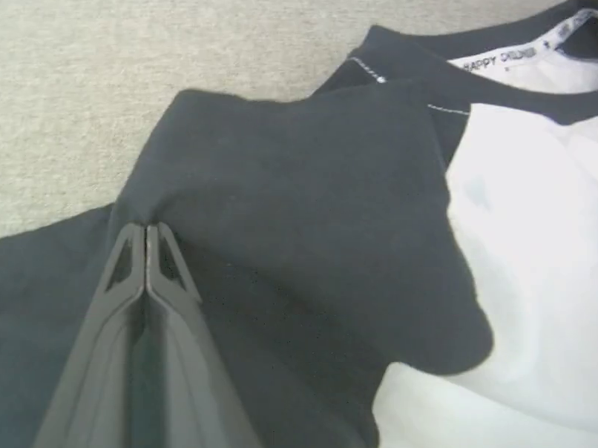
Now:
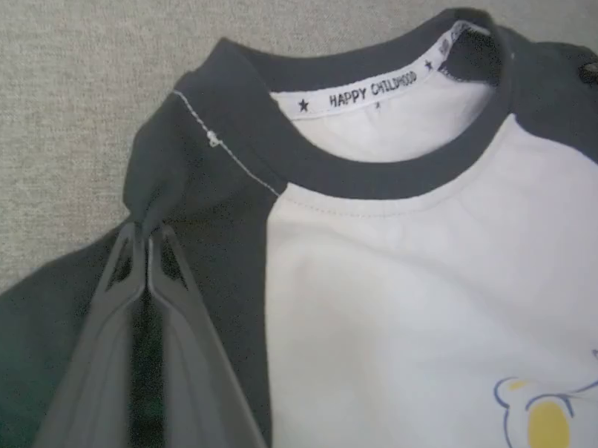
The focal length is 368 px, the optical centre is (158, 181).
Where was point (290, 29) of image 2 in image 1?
[349, 39]
